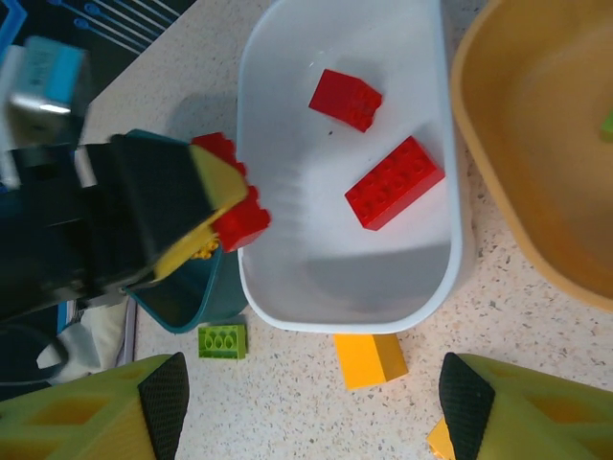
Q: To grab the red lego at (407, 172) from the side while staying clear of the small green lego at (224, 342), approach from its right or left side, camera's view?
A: right
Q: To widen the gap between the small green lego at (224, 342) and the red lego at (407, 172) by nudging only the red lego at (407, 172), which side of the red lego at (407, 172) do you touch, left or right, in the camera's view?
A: left
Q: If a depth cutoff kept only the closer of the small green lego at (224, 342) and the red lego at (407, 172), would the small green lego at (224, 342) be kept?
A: no
